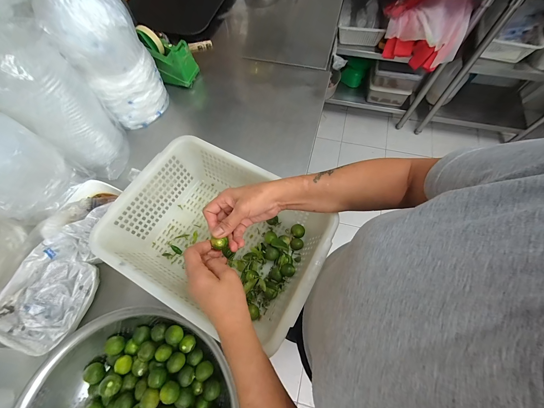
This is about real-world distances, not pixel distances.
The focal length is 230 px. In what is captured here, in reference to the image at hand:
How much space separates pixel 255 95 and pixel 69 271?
1.927 feet

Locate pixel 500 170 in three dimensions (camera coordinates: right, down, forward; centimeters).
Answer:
(21.5, -3.2, 21.6)

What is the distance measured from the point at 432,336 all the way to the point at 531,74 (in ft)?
6.115

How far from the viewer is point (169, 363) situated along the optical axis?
0.348 meters

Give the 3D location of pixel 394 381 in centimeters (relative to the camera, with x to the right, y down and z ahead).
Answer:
(9.0, 13.0, 16.8)

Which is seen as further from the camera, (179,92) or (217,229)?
(179,92)

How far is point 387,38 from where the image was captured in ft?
3.963

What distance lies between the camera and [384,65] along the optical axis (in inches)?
52.71

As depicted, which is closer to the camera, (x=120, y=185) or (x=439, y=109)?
(x=120, y=185)

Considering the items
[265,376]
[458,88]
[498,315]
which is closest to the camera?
[498,315]

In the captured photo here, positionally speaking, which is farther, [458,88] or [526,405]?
[458,88]

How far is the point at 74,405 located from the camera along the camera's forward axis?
13.97 inches

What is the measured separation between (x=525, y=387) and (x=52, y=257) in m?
0.631

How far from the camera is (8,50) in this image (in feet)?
1.088

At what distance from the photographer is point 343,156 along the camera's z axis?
1.674 metres

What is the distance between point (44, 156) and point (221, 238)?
0.379 meters

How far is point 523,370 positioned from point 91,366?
0.516 metres

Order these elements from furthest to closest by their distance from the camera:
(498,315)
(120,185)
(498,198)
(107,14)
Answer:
(120,185) → (107,14) → (498,198) → (498,315)

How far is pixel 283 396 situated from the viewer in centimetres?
26.7

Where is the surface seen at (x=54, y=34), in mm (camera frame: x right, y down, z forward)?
(-384, -299, 407)

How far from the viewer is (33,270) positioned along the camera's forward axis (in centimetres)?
42.2

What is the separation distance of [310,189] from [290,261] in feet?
0.490

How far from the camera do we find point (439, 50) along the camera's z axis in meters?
1.089
